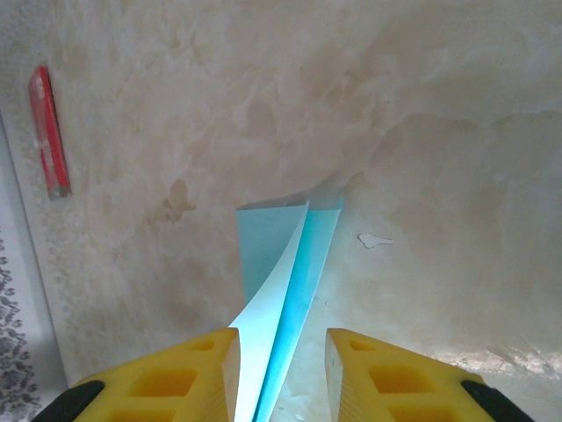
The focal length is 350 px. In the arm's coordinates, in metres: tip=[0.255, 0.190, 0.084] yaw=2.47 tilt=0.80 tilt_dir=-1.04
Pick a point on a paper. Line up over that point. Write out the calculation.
Paper: pixel (285, 241)
Where the gripper would land: (404, 273)
Gap right in the image ≈ -0.068 m
Gap up in the image ≈ 0.002 m
Image right, in the arm's axes = (cos(yaw), sin(yaw)) = (cos(2.47), sin(2.47)) = (-0.783, 0.622)
Image up, in the arm's axes = (-sin(yaw), cos(yaw)) = (-0.622, -0.783)
Move = gap right × image right + gap up × image up = -0.068 × (-0.783, 0.622) + 0.002 × (-0.622, -0.783) = (0.052, -0.044) m
New position = tip + move = (0.255, 0.190) + (0.052, -0.044) = (0.307, 0.146) m
Length of the move = √(0.052² + (-0.044)²) = 0.068 m
Lined up to begin with (within 0.02 m)? 0.068 ≥ 0.02, so no
